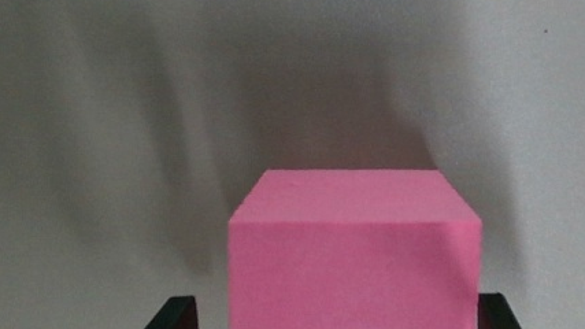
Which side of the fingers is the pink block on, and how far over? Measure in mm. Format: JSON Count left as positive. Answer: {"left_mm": -7}
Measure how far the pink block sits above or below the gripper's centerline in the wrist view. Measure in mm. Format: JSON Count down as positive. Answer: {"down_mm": -32}
